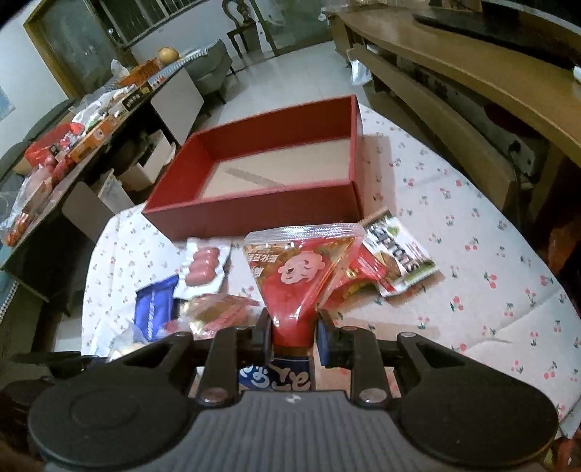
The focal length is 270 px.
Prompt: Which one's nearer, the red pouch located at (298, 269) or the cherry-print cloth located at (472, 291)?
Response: the red pouch

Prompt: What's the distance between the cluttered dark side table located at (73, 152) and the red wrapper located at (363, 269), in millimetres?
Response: 892 millimetres

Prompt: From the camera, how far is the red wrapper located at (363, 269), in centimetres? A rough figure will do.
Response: 23 centimetres

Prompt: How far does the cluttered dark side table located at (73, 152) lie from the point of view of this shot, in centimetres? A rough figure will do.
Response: 59 centimetres

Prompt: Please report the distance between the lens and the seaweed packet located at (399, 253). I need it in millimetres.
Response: 231 millimetres

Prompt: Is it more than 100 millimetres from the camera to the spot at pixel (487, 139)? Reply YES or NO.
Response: YES

